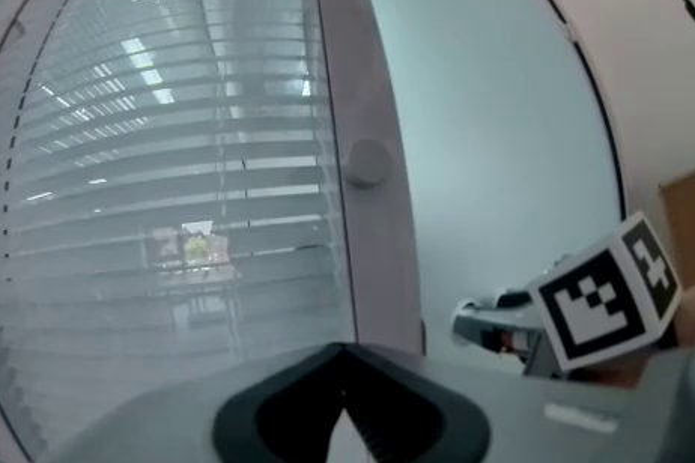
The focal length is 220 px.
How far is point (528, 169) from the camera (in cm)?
25.9
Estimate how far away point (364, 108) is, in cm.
14.9
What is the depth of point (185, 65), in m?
0.130
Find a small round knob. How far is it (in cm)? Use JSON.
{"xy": [367, 163], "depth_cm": 13.8}
